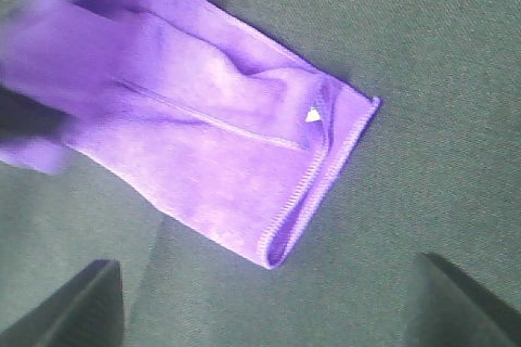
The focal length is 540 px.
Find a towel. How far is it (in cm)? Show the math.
Pixel: (208, 131)
Edges: (138, 191), (213, 5)
Span in the image = √((213 − 138)² + (191 − 5)²) = 201 px
Physical span ≈ 13.6 cm
Distance from the camera = focal length × physical span ÷ span in the image = 540 × 13.6 ÷ 201 = 36.5 cm
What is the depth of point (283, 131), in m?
0.335
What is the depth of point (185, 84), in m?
0.360
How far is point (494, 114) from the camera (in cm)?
30.5
